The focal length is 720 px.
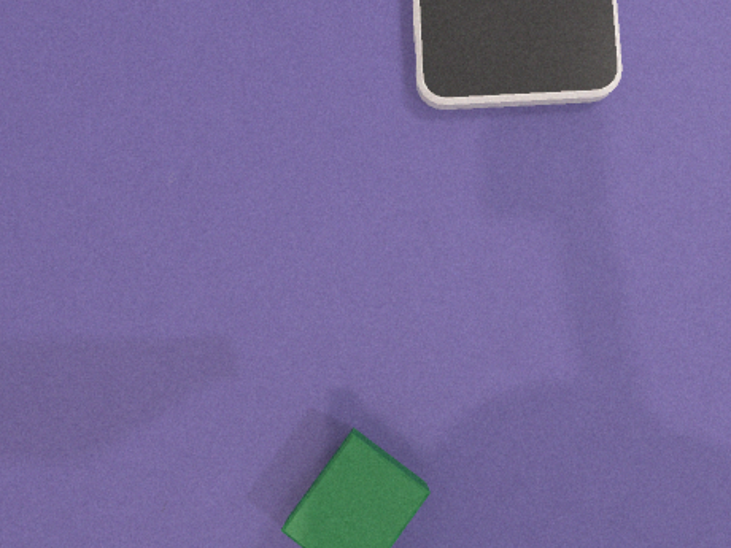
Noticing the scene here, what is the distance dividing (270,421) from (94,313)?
0.241 ft

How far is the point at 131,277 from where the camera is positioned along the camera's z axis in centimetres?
25.2

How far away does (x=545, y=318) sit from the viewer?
249 millimetres

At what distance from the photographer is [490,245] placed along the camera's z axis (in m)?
0.252

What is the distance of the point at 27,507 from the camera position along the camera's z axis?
0.797 feet

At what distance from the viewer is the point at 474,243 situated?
0.827 ft

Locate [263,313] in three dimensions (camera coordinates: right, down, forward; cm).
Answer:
(-3.6, 1.4, 25.0)

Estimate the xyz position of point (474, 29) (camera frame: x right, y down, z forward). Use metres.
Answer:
(0.037, -0.085, 0.253)

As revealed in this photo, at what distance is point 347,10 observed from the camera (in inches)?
10.34

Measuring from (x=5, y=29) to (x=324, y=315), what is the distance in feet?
0.526

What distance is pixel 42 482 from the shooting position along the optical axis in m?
0.244

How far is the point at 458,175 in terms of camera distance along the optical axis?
0.255m
